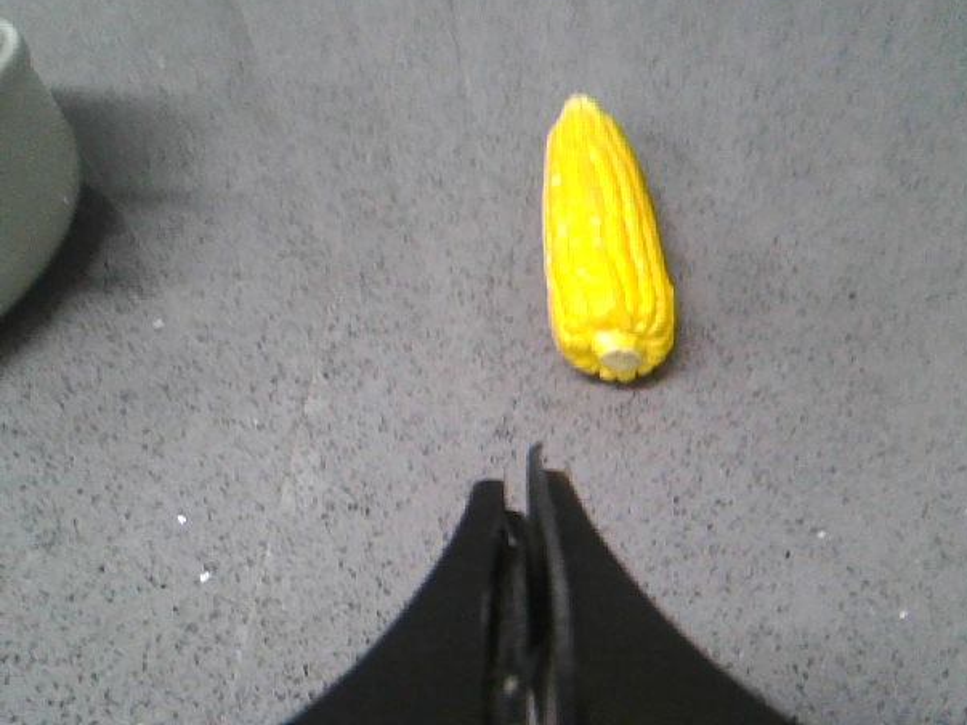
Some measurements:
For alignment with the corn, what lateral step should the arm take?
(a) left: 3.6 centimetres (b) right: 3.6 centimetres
b
